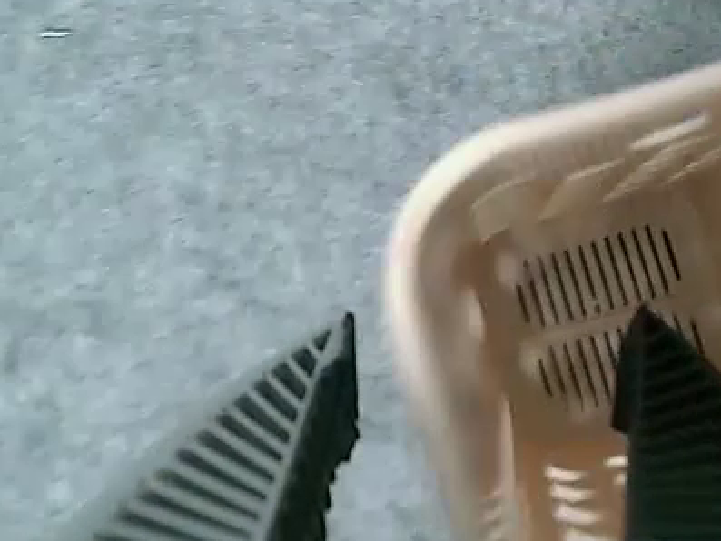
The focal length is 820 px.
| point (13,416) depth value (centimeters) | 27.1 |
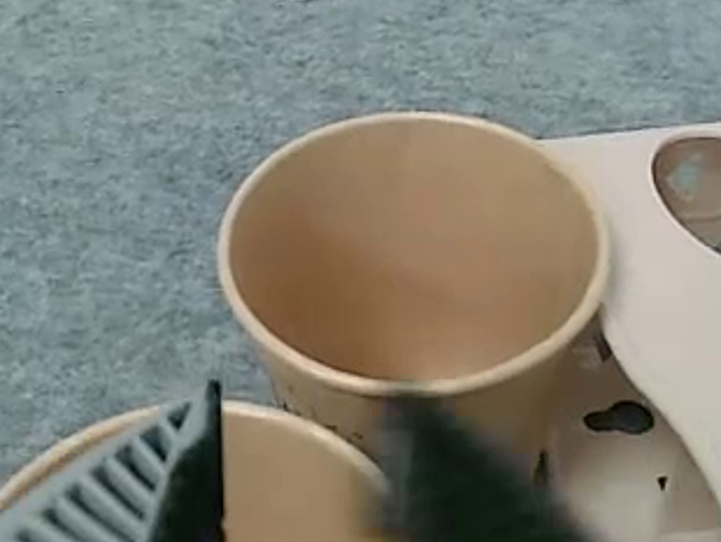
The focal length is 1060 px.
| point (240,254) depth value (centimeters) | 18.9 |
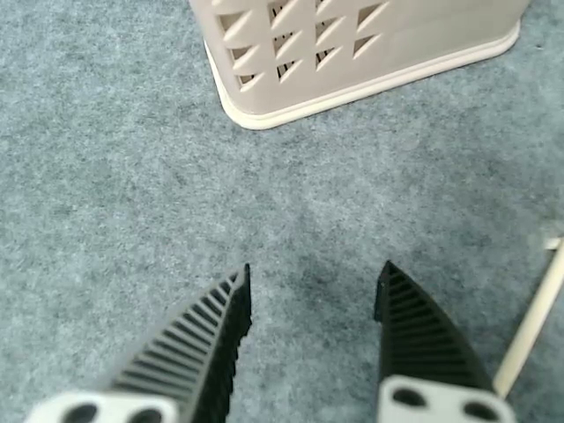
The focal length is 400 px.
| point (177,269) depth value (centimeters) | 16.4 |
